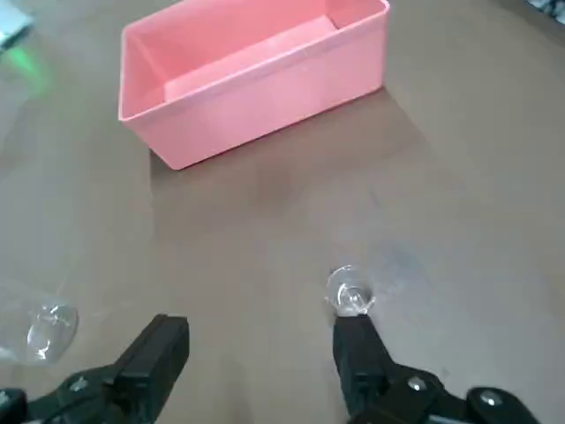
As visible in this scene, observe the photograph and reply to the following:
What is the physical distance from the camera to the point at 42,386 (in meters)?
0.340

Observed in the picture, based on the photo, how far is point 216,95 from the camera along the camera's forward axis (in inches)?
14.86

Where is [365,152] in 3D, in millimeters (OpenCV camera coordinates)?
(93, -73, 394)

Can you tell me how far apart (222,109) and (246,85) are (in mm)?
42

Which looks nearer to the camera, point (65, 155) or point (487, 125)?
point (487, 125)

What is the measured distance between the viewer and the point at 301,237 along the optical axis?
1.166ft

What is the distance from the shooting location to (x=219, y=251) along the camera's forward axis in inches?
14.68

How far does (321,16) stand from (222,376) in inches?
21.98

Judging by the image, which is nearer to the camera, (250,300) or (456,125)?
(250,300)

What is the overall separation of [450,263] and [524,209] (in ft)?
0.286

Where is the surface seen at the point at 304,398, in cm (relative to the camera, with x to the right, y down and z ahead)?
(1.5, 14.7, 27.3)

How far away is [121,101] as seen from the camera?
394 mm

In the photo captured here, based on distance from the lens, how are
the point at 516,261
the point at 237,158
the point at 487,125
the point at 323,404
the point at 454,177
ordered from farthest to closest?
the point at 237,158 > the point at 487,125 > the point at 454,177 > the point at 516,261 > the point at 323,404

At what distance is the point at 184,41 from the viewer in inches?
21.43

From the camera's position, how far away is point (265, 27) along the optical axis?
1.835 feet

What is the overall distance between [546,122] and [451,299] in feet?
0.735

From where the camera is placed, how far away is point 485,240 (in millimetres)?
303

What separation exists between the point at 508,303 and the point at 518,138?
0.597 ft

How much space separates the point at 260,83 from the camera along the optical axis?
0.381 m

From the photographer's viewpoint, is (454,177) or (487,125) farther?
(487,125)

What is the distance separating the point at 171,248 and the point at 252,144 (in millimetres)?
169

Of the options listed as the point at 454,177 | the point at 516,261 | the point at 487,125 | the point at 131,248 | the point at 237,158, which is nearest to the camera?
the point at 516,261

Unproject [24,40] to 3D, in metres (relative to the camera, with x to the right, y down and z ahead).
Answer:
(-0.697, -0.469, 0.906)
